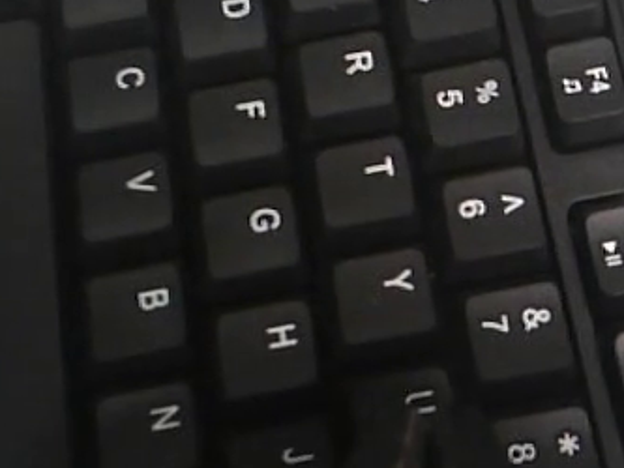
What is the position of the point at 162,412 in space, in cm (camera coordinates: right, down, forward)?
(-2.2, 2.7, 14.1)

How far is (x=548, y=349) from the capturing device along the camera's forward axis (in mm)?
134

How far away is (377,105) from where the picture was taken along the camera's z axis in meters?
0.15

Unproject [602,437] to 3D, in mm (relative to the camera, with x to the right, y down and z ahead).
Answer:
(42, 30, 131)

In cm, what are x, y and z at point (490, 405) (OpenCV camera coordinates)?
(2.6, 2.5, 13.4)

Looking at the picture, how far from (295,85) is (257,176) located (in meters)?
0.02

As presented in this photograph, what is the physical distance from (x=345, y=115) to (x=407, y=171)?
0.56 inches

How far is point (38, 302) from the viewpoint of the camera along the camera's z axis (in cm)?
15.0

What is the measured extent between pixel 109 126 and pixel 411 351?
6.2 cm

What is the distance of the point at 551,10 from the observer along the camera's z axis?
15.0 cm

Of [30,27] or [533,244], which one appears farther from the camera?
[30,27]

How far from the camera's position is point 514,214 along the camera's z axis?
14.1 centimetres

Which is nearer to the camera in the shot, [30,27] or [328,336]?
[328,336]

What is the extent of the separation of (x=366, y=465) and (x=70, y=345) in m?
0.07

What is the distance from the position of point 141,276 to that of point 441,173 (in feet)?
0.16

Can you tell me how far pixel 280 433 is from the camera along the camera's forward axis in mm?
137

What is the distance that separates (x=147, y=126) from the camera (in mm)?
156

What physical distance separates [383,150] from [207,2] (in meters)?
0.04

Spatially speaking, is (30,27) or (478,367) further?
(30,27)

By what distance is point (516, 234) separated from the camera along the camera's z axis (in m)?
0.14

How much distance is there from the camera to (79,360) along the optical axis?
5.78 inches
